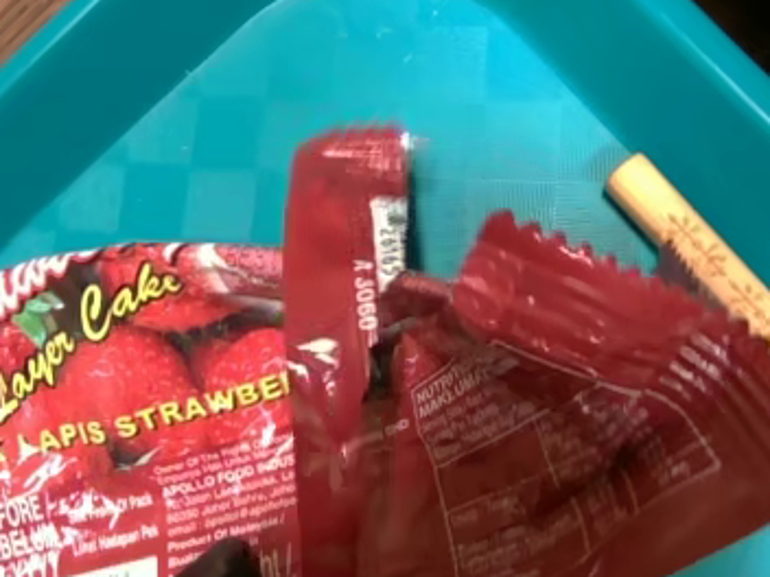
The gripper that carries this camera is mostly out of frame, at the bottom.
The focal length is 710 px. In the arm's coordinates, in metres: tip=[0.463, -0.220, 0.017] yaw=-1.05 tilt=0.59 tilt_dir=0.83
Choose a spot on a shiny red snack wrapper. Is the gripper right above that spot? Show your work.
Shiny red snack wrapper: pixel (438, 409)
Going straight down, the gripper lands at: (410, 574)
Offset right in the picture: about 0.006 m
Offset up in the picture: about 0.023 m
Picture right, in the arm's axes = (cos(yaw), sin(yaw)) = (cos(-1.05), sin(-1.05)) = (0.498, -0.867)
Picture up, in the arm's axes = (-sin(yaw), cos(yaw)) = (0.867, 0.498)
Move = offset right * picture right + offset up * picture up = 0.006 * (0.498, -0.867) + 0.023 * (0.867, 0.498) = (0.023, 0.006) m
Target = tip + move = (0.463, -0.220) + (0.023, 0.006) = (0.486, -0.214) m
Distance to move = sqrt(0.023^2 + 0.006^2) = 0.024 m
Lined up (within 0.02 m)? 0.024 >= 0.02, so no
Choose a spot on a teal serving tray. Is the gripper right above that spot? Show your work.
Teal serving tray: pixel (633, 125)
Going straight down, the gripper lands at: (410, 574)
Offset right in the picture: about 0.031 m
Offset up in the picture: about 0.065 m
Picture right, in the arm's axes = (cos(yaw), sin(yaw)) = (cos(-1.05), sin(-1.05)) = (0.498, -0.867)
Picture up, in the arm's axes = (-sin(yaw), cos(yaw)) = (0.867, 0.498)
Move = offset right * picture right + offset up * picture up = 0.031 * (0.498, -0.867) + 0.065 * (0.867, 0.498) = (0.072, 0.005) m
Target = tip + move = (0.463, -0.220) + (0.072, 0.005) = (0.535, -0.215) m
Distance to move = sqrt(0.072^2 + 0.005^2) = 0.072 m
Lined up (within 0.02 m)? 0.072 >= 0.02, so no
